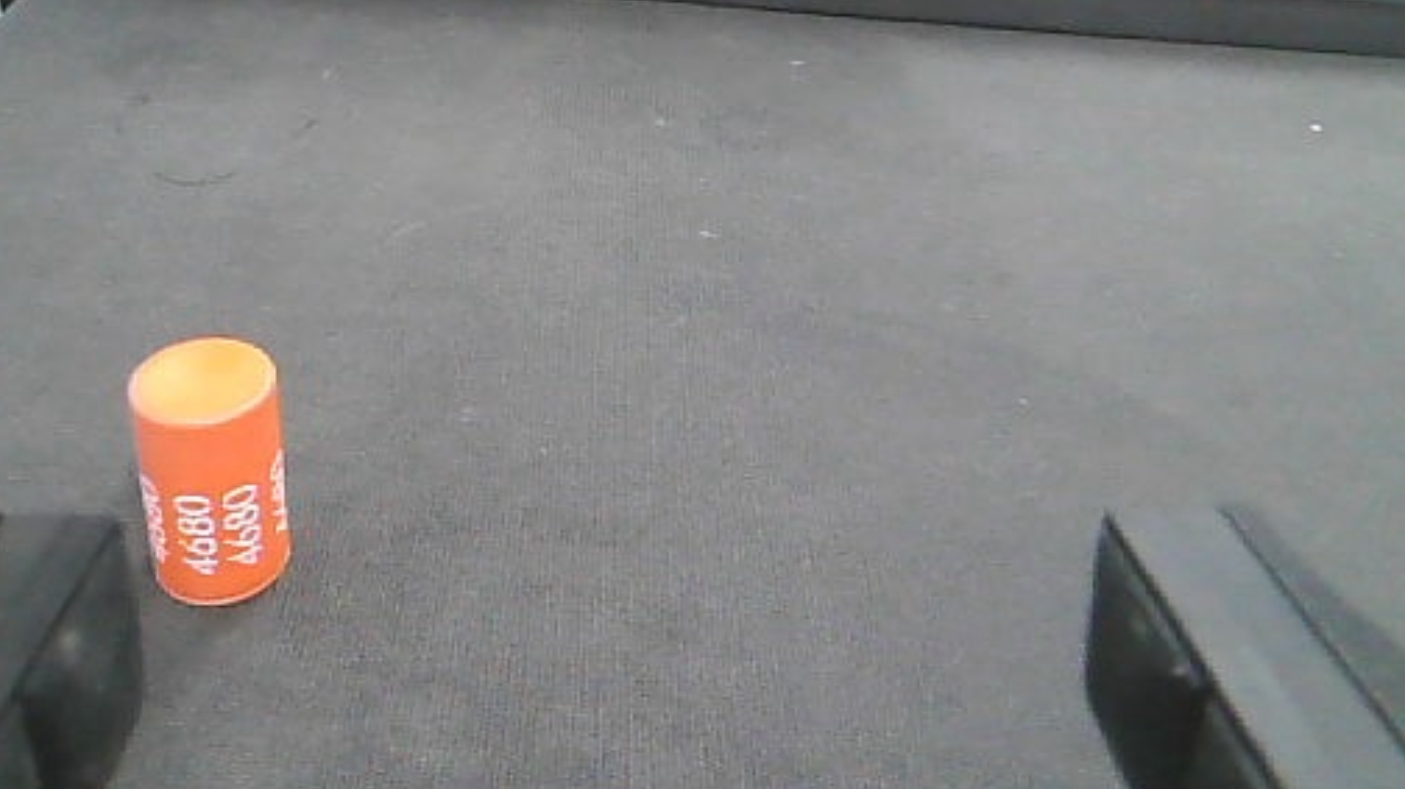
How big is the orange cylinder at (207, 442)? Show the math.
Real size ≈ 8.8 cm
Edges: (198, 338), (222, 602)
Size in pixels = √((222 − 198)² + (602 − 338)²) = 265 px
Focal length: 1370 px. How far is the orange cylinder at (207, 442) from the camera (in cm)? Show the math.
Depth = focal length × real size ÷ size in pixels = 1370 × 8.8 ÷ 265 = 45.5 cm
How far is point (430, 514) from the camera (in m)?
0.493
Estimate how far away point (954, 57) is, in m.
0.867
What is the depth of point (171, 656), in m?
0.452
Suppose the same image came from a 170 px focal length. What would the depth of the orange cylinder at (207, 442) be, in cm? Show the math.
Depth = focal length × real size ÷ size in pixels = 170 × 8.8 ÷ 265 = 5.6 cm
